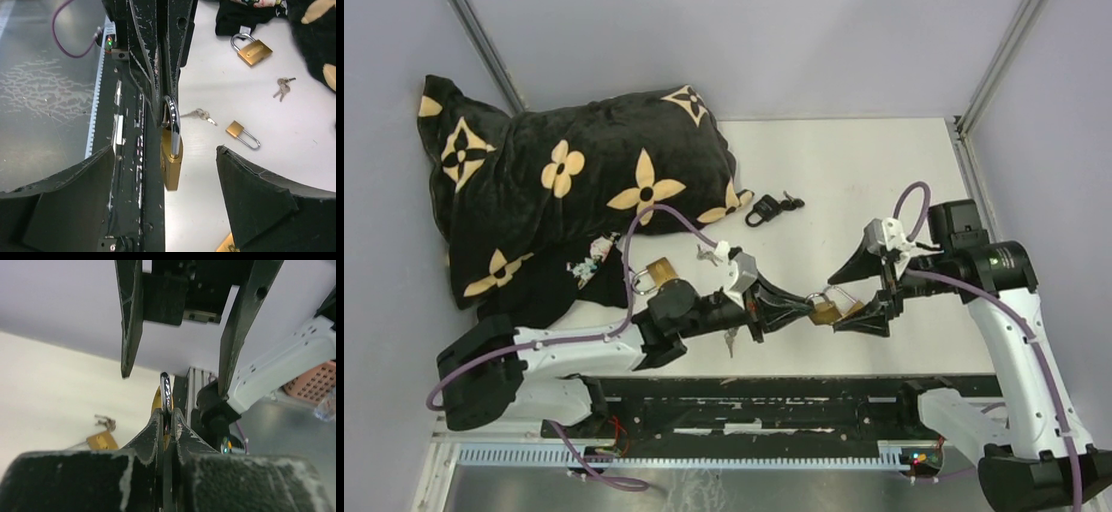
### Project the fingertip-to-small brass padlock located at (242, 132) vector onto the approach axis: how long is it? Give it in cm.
About 18.0 cm.

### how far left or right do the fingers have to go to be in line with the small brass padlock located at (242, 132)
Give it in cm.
Right: 15.8 cm.

